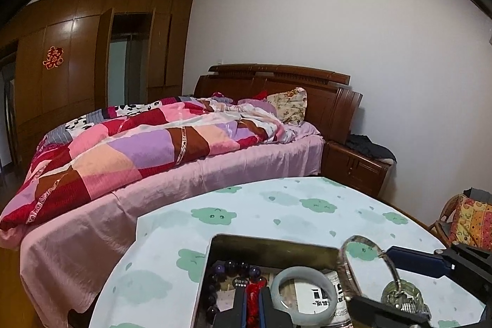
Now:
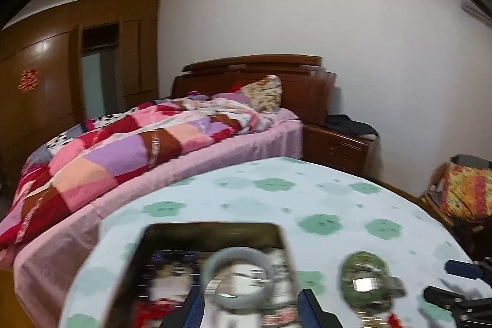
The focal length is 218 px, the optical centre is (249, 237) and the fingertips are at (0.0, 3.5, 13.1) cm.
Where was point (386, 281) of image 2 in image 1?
[418, 308]
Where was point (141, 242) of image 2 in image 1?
[209, 252]
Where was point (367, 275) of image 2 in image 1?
[404, 301]
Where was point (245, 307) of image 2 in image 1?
[311, 324]
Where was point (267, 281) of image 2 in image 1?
[328, 301]
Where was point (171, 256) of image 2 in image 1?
[233, 269]
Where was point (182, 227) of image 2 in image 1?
[245, 241]
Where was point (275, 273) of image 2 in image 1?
[336, 294]
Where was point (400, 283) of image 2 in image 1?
[428, 310]
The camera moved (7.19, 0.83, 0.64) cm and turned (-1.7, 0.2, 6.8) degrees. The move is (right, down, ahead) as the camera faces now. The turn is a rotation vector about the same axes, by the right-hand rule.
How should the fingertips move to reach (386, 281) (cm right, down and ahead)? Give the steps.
In image 1: (418, 308)
Lens distortion: too large to triangulate
Estimated depth ≈ 19.6 cm
Right of the camera ≈ 14.7 cm
Down from the camera ≈ 4.7 cm
From the fingertips = (right, down, depth) − fingertips = (14.7, 4.7, 19.6) − (0.0, 3.5, 13.1) = (14.7, 1.2, 6.5) cm
Between the fingers? no
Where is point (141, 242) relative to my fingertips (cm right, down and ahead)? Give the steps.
In image 1: (209, 252)
Lens distortion: too large to triangulate
Estimated depth ≈ 20.0 cm
Right of the camera ≈ -11.0 cm
Down from the camera ≈ 0.5 cm
From the fingertips = (right, down, depth) − fingertips = (-11.0, 0.5, 20.0) − (0.0, 3.5, 13.1) = (-11.0, -3.0, 6.9) cm
Between the fingers? no
